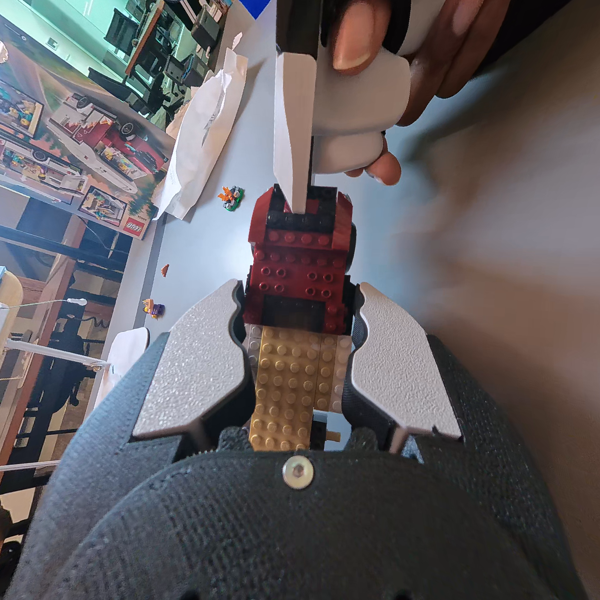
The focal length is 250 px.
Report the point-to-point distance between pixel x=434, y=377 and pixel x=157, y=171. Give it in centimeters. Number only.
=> 62.3
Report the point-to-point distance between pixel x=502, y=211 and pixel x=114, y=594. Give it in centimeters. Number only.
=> 18.3
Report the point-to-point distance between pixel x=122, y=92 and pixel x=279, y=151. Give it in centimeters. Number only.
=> 448.8
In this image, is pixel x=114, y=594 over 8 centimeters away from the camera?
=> no
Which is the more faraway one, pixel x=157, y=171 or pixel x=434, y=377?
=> pixel x=157, y=171
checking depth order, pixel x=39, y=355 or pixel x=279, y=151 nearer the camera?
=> pixel x=279, y=151
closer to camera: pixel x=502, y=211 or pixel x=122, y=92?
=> pixel x=502, y=211
